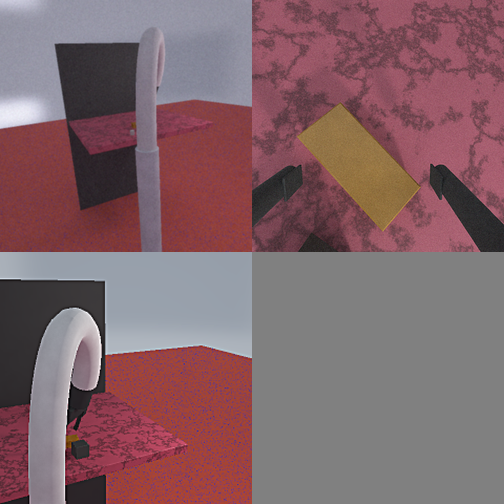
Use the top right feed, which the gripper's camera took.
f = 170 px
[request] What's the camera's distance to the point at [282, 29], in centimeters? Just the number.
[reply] 17.2
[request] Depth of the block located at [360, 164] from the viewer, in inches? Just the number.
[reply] 4.9
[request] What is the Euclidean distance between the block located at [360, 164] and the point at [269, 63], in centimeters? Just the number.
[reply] 13.1
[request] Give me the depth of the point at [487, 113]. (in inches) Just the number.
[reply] 7.0
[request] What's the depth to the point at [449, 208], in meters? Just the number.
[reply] 0.149
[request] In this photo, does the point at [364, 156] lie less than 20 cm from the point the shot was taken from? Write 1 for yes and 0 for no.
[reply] 1
